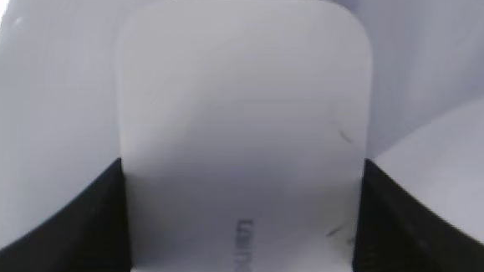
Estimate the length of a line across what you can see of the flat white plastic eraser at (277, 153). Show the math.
Real span ≈ 6.2 cm
Endpoints: (121, 153), (364, 153)
Span in the image = 364 - 121 = 243 px
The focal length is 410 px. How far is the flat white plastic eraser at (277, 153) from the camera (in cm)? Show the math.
Depth = focal length · real span / span in the image = 410 · 6.2 / 243 = 10.5 cm
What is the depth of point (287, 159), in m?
0.104
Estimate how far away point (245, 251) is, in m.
0.112
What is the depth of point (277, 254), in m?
0.113
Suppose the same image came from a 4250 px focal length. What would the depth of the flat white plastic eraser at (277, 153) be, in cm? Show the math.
Depth = focal length · real span / span in the image = 4250 · 6.2 / 243 = 108.4 cm
